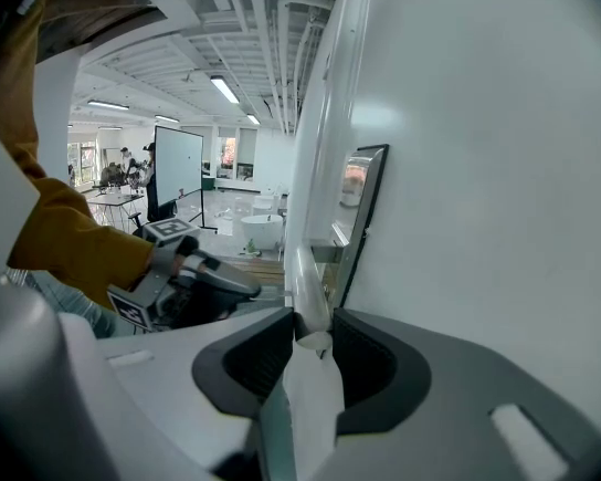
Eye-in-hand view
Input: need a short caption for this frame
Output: Gripper at work in a bright white room
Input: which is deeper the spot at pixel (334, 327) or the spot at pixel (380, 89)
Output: The spot at pixel (380, 89), it's more distant.
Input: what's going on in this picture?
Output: A gripper with dark fingertips is closed on something pale beside a white surface, with a mustard-sleeved arm and a second marker-tagged device to the left and a bright open room behind.
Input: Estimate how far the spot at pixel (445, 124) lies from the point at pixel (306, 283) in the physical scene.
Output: ~139 millimetres
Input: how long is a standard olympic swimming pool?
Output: 50 metres
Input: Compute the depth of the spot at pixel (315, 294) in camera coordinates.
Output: It's about 117 millimetres away.
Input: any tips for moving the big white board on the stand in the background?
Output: Hold the frame and roll or lift it slowly, keeping it upright
